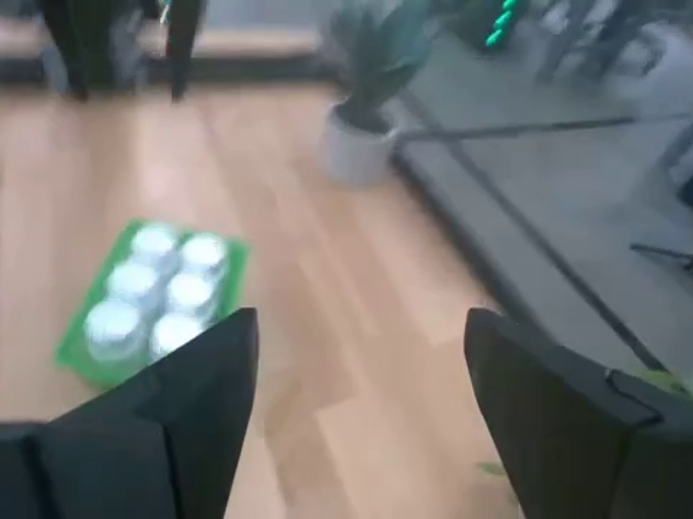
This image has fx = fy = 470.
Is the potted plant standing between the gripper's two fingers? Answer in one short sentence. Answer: No, the potted plant is farther away, beyond the fingers.
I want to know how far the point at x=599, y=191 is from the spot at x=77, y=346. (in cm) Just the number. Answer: 266.2
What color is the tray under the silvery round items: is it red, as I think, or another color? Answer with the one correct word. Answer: Green
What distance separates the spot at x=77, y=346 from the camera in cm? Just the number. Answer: 32.3
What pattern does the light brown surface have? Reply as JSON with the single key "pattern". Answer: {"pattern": "wood planks"}
